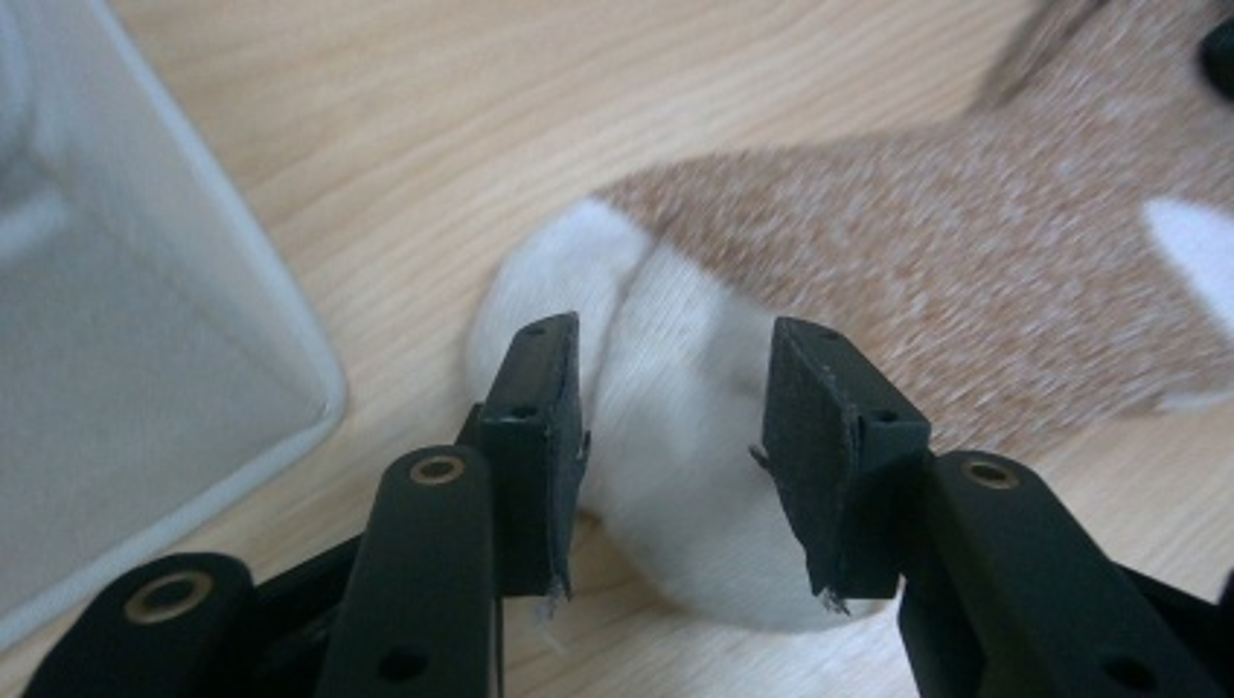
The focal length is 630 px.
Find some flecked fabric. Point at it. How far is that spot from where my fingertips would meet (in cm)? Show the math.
Where the fingertips would meet: at (671, 391), depth ≈ 11.4 cm
Flecked fabric: at (950, 239), depth ≈ 17.5 cm
Forward = object depth − fingertip depth = 17.5 − 11.4 = 6.1 cm
Right of the fingertips ≈ 8.3 cm
Down from the fingertips ≈ -3.8 cm
Distance = √(forward² + right² + down²) = √(6.1² + 8.3² + (-3.8)²) = 11.0 cm
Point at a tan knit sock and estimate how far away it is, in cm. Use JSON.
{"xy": [1005, 242], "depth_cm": 17.7}
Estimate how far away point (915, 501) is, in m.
0.075
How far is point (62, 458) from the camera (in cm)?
8.9
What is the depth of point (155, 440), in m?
0.101
